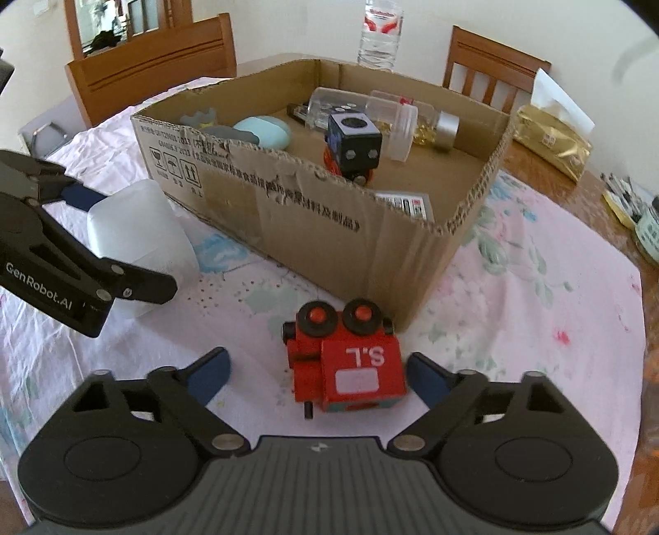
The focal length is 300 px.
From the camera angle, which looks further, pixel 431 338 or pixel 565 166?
pixel 565 166

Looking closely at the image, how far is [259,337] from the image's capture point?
0.161 meters

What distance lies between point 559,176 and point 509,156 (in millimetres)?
87

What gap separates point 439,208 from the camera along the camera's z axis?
0.213 metres

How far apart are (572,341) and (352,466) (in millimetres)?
205

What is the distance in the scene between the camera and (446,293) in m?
0.181

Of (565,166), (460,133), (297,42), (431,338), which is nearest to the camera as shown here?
(431,338)

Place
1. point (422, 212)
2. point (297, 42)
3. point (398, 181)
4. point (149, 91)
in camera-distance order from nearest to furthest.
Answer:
point (422, 212) → point (398, 181) → point (149, 91) → point (297, 42)

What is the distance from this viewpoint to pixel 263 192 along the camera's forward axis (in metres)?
0.147

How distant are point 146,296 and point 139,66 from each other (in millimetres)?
603

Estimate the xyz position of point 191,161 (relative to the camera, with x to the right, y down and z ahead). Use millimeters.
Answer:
(-79, -76, 169)

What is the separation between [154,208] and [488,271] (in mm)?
229

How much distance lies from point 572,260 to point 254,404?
28.1 centimetres

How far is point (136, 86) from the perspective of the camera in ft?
1.473

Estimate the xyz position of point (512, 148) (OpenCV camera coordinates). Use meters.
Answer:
(0.271, -0.188, 0.338)

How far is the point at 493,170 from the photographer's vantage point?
0.145 m

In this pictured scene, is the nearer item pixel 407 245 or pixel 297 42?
pixel 407 245

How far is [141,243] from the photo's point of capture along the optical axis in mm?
151

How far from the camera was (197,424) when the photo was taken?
6.1 centimetres

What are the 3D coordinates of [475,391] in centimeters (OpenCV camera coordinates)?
(4.4, 3.1, 7.5)

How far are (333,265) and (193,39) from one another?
2.213 feet

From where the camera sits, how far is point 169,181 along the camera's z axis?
0.208 meters

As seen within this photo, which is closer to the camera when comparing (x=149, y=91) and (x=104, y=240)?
(x=104, y=240)
